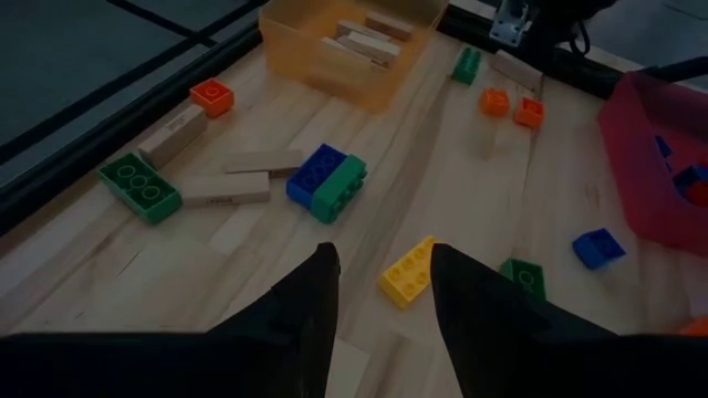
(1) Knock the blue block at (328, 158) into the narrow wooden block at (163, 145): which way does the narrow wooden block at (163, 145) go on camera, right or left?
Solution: left
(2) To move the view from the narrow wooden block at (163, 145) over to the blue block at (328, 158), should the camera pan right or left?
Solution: right
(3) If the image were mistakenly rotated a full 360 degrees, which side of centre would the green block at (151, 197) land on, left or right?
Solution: left
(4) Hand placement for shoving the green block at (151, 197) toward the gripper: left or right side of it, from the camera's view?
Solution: left
